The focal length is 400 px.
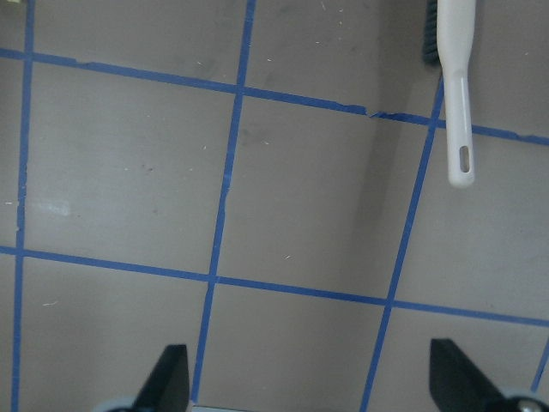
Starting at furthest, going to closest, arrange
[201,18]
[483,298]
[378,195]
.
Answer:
[483,298]
[378,195]
[201,18]

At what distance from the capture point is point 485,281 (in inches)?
20.76

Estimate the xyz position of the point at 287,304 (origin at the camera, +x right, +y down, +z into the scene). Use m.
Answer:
(0.016, 0.128, 0.526)

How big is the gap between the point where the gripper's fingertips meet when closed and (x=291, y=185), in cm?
34.2

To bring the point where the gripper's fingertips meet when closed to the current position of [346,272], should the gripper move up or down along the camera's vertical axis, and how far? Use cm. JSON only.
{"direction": "down", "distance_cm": 2.7}

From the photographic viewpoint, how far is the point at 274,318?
0.530 m

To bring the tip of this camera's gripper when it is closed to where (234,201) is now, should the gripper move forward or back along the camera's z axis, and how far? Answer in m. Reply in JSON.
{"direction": "forward", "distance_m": 0.333}

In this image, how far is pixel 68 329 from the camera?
525mm

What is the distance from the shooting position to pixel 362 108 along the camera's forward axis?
0.474m

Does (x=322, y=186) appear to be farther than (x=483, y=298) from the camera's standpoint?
No

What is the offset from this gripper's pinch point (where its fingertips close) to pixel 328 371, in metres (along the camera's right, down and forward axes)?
(0.062, 0.168, 0.389)

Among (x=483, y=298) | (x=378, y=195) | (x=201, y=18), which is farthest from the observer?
(x=483, y=298)

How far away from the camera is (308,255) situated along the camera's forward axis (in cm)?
51.2

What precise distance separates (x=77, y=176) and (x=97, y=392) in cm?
30.1

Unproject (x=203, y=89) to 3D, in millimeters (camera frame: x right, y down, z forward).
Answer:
(-84, -137, 464)

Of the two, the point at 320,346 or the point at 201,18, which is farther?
the point at 320,346

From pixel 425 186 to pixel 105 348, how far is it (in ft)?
1.537

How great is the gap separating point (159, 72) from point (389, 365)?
48.3 cm

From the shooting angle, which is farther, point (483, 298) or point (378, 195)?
point (483, 298)

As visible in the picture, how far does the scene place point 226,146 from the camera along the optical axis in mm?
479

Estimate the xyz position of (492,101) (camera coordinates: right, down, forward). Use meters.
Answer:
(0.261, -0.127, 0.477)

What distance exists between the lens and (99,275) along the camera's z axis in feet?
1.674

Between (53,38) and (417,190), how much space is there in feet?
1.520

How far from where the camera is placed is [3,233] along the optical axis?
1.623 feet

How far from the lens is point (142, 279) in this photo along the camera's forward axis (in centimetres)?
51.3

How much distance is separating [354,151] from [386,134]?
0.043 metres

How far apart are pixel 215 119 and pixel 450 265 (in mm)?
354
